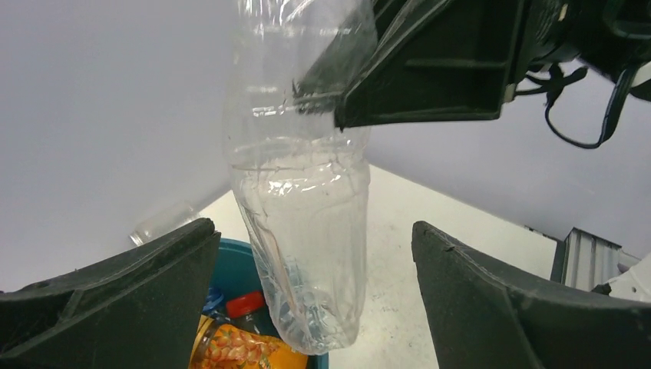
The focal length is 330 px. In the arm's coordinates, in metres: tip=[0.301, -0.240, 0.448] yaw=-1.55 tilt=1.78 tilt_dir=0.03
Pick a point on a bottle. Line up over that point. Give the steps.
Bottle: at (299, 165)
Going straight down, the gripper lands at: (312, 226)
Gap right in the picture ≈ -0.006 m
Gap up in the picture ≈ 0.000 m
Picture right, in the arm's axes = (cos(yaw), sin(yaw)) = (cos(-1.55), sin(-1.55)) = (0.021, -1.000)
Picture up, in the arm's axes = (-sin(yaw), cos(yaw)) = (1.000, 0.021)
Move = gap right × picture right + gap up × picture up = -0.006 × (0.021, -1.000) + 0.000 × (1.000, 0.021) = (0.000, 0.006) m
Target = tip + move = (0.301, -0.240) + (0.000, 0.006) = (0.301, -0.234) m
Length of the move = √(0.000² + 0.006²) = 0.006 m
Lined up before moving (within 0.02 m)? 0.006 < 0.02, so yes
